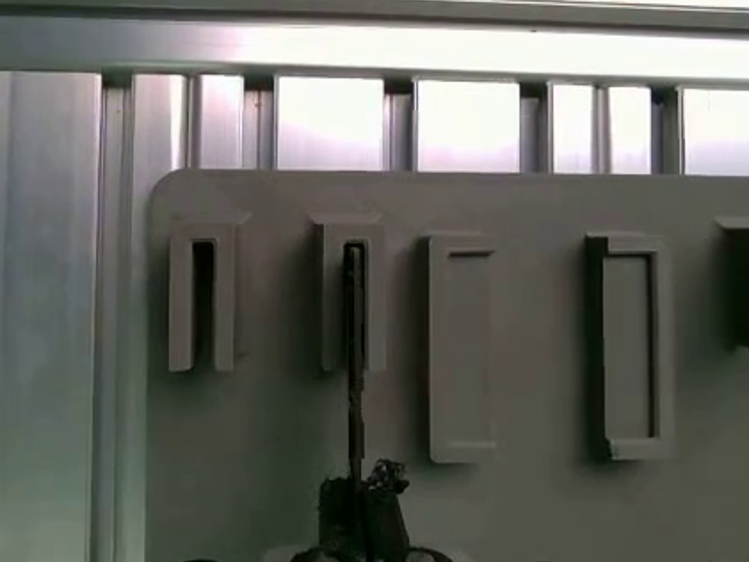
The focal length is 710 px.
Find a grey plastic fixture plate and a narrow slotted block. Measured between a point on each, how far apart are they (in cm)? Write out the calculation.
Grey plastic fixture plate: pixel (623, 386), depth ≈ 18.5 cm
Narrow slotted block: pixel (461, 321), depth ≈ 18.4 cm
Offset in the image plane ≈ 4.7 cm
Depth offset = 18.5 − 18.4 = 0.1 cm
Straight-line distance = √(offset in the image plane² + depth offset²) = √(4.7² + 0.1²) = 4.7 cm
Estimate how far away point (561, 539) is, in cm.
19.2
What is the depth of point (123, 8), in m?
0.196
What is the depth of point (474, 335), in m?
0.184
